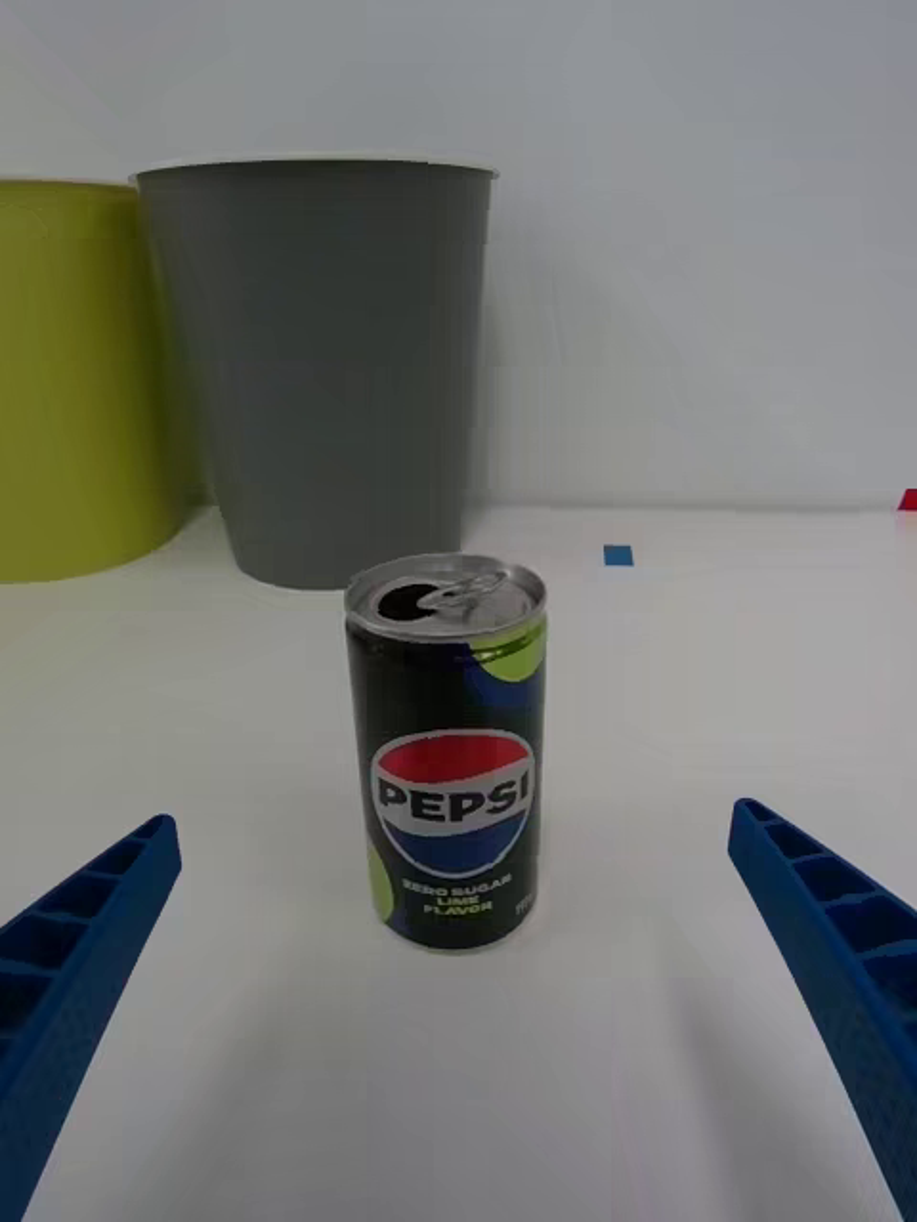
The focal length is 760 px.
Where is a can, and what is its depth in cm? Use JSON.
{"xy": [447, 680], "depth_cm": 17.6}
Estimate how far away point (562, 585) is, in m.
0.461
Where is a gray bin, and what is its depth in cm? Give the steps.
Pixel: (333, 354)
Edges: (315, 159), (315, 587)
Size in the image = 587 − 159 = 428 px
Physical size ≈ 22.5 cm
Distance = focal length × physical size ÷ size in the image = 760 × 22.5 ÷ 428 = 40.0 cm
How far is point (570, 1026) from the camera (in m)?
0.192
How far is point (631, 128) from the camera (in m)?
0.487
